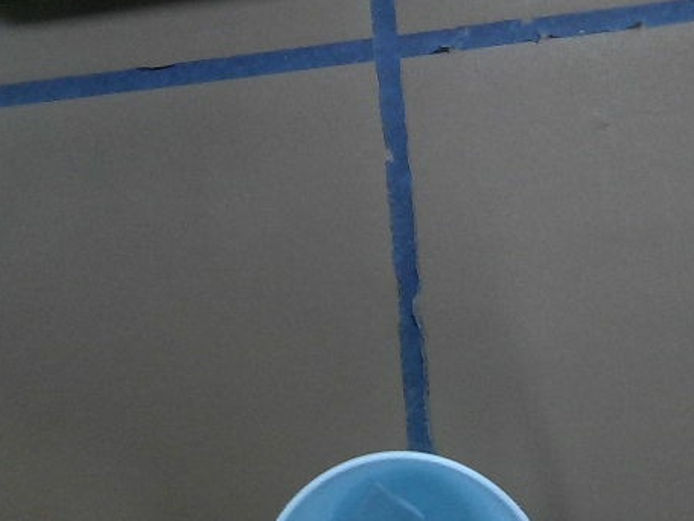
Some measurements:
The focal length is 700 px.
**Question:** Of point <259, 2> and point <557, 462>, which one is farther from the camera?
**Answer:** point <259, 2>

**Question:** Of point <542, 497> and point <81, 64>, which one is farther from the camera?
**Answer:** point <81, 64>

**Question:** What depth would a depth sensor at the camera report for point <679, 51>, in mm? Number only.
**Answer:** 273

**Question:** What's the range from the camera to point <311, 398>, in mm? Number only.
**Answer:** 264

